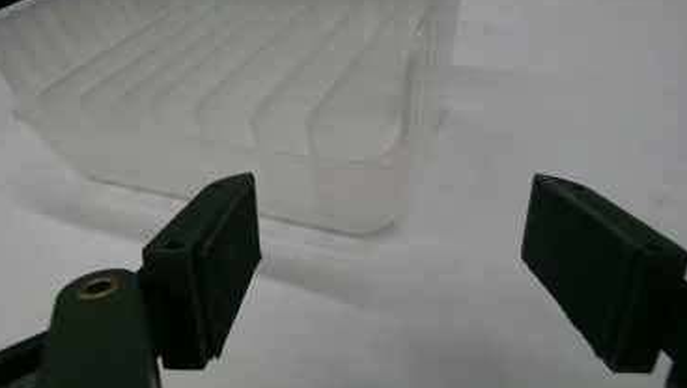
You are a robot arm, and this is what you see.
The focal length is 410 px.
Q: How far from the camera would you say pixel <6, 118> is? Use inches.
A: 12.9
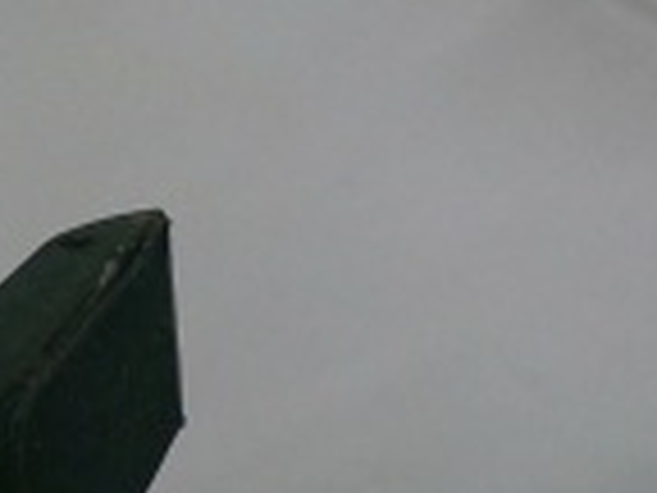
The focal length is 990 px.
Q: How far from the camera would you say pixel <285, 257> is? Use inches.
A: 9.2
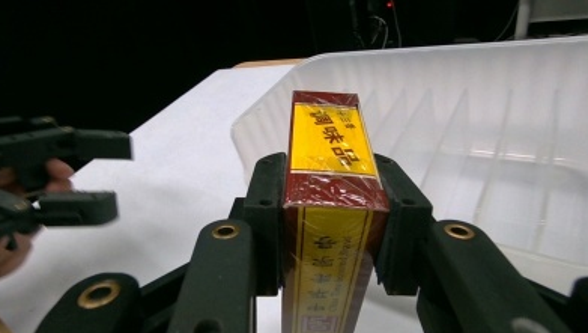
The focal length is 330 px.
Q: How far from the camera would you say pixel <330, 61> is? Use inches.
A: 11.8
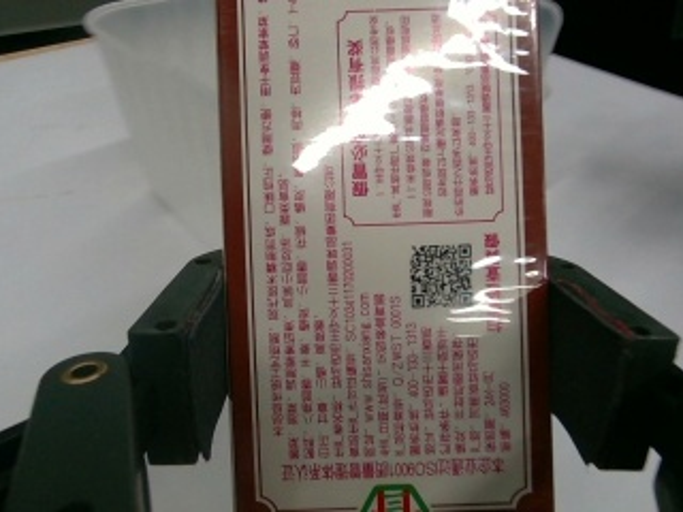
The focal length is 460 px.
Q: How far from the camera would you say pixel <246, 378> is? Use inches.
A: 3.0
